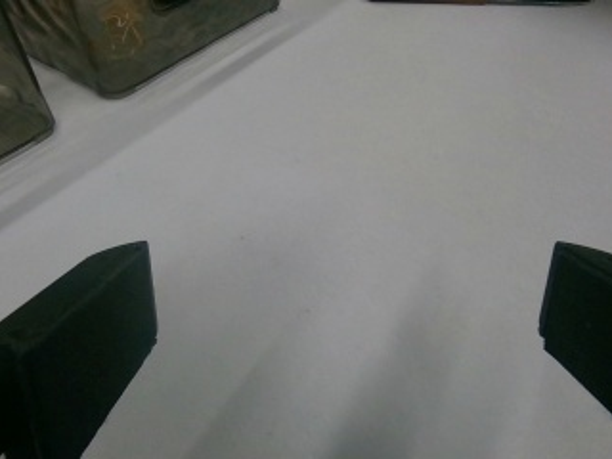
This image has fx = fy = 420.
Input: Distance of pixel (557, 224) from camera < 9 cm? (Y/N)
Output: N
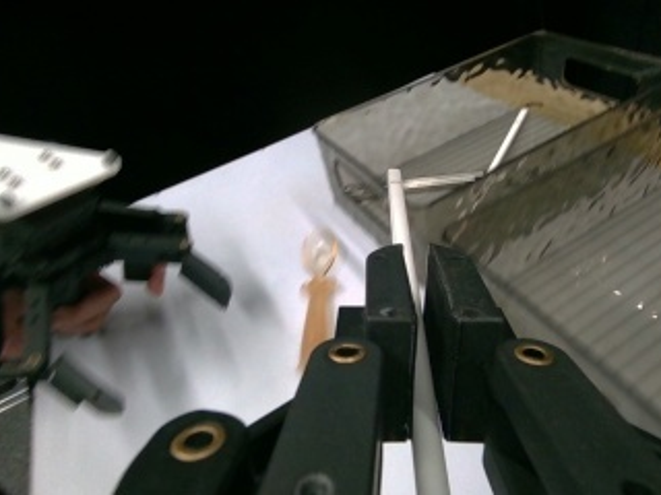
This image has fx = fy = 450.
Input: Distance of pixel (284, 203) from camera < 60 cm? (Y/N)
Output: Y
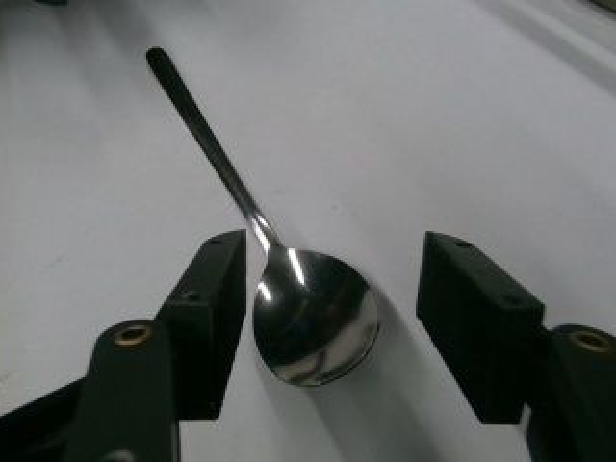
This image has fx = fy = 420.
Input: Distance of pixel (104, 231) from camera < 8 cm? (Y/N)
Output: N
